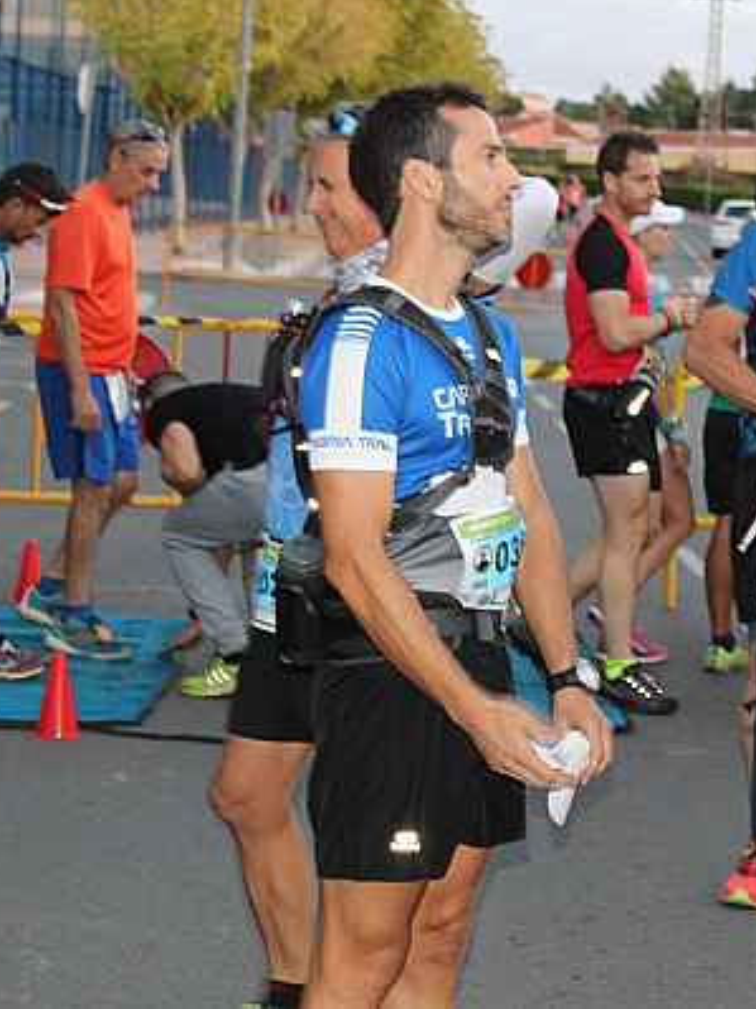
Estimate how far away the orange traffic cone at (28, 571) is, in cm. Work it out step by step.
Edge pixels: (33, 538), (18, 604)
True size: about 29.9 cm
Size in the image = sqrt((33 - 18)^2 + (604 - 538)^2) = 68 px
Focal length: about 2320 px
Distance from the camera = focal length * true size / size in the image = 2320 * 29.9 / 68 = 1020.1 cm
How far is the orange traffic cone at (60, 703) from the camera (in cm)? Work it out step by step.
Edge pixels: (58, 653), (57, 741)
True size: about 30.8 cm
Size in the image = sqrt((58 - 57)^2 + (741 - 653)^2) = 88 px
Distance from the camera = focal length * true size / size in the image = 2320 * 30.8 / 88 = 812.0 cm
